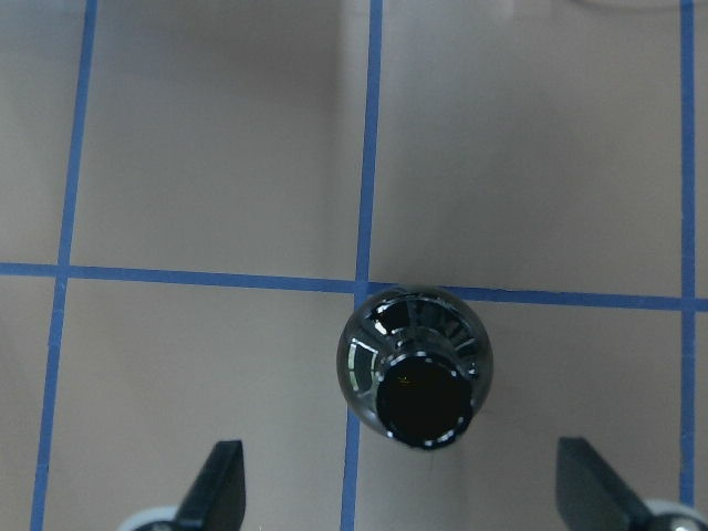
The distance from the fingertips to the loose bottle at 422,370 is 1.6 in.
